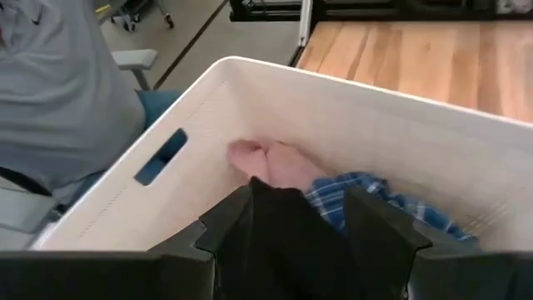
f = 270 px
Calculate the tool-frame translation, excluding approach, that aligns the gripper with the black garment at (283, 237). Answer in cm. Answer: right 0.1 centimetres; down 9.6 centimetres
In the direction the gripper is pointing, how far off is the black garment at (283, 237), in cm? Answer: 9.8 centimetres
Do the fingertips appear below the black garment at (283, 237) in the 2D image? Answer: no
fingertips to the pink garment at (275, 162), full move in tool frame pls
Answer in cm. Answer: left 0.4 centimetres; down 9.3 centimetres; forward 25.6 centimetres
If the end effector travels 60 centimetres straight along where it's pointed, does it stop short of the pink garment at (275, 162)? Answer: no
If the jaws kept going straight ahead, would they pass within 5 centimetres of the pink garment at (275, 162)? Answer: no
